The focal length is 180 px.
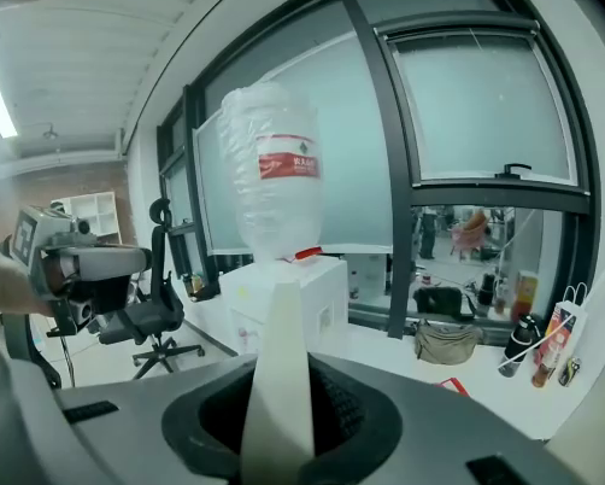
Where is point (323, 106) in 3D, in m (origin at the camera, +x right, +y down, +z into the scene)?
(0.124, -0.738, 0.878)

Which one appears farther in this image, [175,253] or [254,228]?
[175,253]

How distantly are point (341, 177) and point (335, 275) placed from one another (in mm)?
606

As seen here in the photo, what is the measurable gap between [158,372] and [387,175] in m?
1.98

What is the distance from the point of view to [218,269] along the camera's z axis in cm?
172.4

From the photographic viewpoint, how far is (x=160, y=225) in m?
0.94

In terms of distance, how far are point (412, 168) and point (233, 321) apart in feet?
2.94

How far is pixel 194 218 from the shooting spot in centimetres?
157.7

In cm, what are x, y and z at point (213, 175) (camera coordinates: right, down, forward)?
(-76.9, -60.7, 145.7)

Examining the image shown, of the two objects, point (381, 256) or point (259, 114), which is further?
point (381, 256)

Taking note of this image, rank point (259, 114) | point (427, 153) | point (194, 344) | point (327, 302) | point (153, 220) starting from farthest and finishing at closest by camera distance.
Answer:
point (194, 344) > point (153, 220) > point (427, 153) > point (327, 302) > point (259, 114)

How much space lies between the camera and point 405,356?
0.66 m

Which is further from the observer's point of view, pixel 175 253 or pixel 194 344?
pixel 175 253

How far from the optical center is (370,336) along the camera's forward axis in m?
0.83

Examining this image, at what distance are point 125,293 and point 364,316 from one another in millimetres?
1030

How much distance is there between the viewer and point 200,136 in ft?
4.86

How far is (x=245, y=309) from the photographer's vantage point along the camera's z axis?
0.45 m

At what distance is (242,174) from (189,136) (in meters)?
1.70

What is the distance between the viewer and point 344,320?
1.834 feet

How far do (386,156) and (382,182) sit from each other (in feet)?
0.41

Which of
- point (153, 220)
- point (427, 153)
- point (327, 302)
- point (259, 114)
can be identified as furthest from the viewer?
point (153, 220)

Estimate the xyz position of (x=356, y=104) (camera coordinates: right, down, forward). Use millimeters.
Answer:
(275, -692, 793)

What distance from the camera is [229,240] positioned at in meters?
1.49
